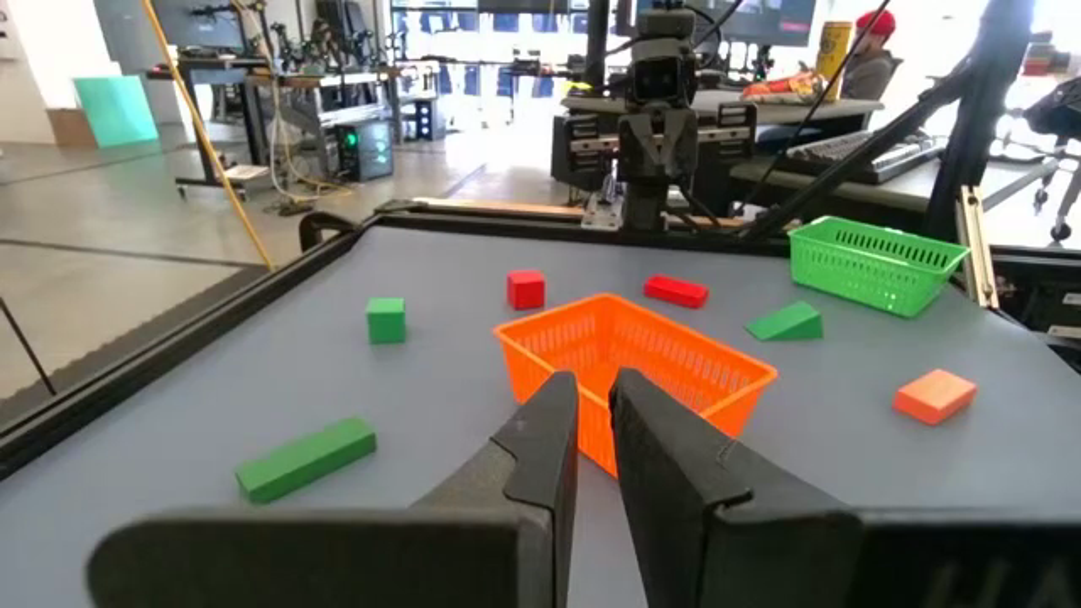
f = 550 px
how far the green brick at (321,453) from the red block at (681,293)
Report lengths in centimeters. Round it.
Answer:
37
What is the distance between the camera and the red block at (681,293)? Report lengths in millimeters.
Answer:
549
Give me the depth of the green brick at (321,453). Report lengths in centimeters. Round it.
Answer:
32
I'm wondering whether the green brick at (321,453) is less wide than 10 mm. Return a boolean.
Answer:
false
